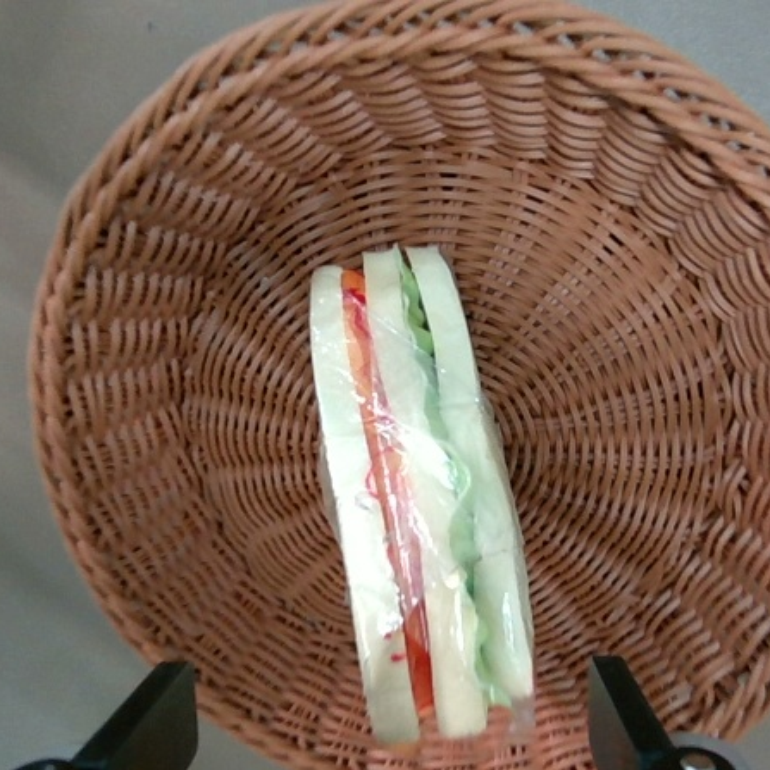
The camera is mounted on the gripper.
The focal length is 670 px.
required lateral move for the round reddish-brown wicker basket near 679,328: Right
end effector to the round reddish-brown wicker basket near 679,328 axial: 3.6 inches
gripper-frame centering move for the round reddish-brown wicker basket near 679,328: Right 3.9 inches, then up 2.9 inches
